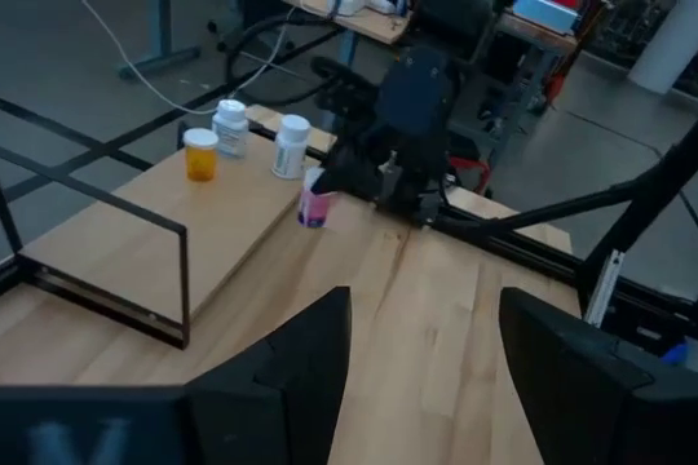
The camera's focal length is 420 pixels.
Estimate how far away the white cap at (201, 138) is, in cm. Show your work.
Real size ≈ 4.4 cm
Endpoints: (184, 138), (217, 138)
Size in the image = 217 - 184 = 33 px
Distance from the camera = focal length * real size / size in the image = 420 * 4.4 / 33 = 56.0 cm
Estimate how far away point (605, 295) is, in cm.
71.6
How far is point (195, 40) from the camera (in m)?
3.13
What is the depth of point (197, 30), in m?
3.28
